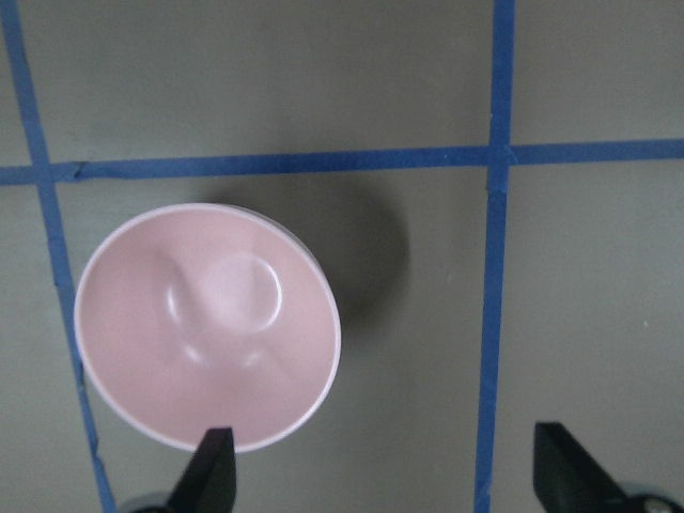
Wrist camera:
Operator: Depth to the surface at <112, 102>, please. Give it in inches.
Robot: 9.6 inches.
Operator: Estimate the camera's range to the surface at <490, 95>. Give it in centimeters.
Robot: 23.7 centimeters.
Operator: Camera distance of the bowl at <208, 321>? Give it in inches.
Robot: 10.7 inches.
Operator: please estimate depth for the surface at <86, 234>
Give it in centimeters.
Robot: 26.6 centimeters.
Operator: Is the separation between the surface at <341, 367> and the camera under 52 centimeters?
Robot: Yes.
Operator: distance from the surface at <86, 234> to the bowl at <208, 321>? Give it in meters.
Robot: 0.080 meters.
